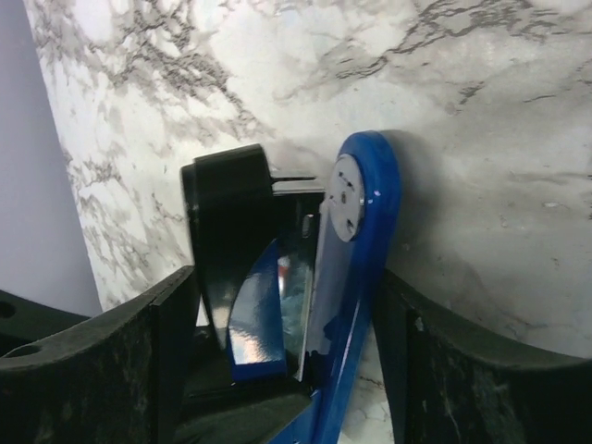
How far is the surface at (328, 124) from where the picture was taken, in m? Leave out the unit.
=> 0.150
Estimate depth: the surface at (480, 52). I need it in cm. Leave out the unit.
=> 10.4
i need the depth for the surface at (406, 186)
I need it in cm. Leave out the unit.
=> 13.2
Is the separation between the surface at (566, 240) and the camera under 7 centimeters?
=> No.
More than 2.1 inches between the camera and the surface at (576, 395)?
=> No.
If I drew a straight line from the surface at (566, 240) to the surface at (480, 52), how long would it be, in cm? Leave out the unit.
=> 5.4
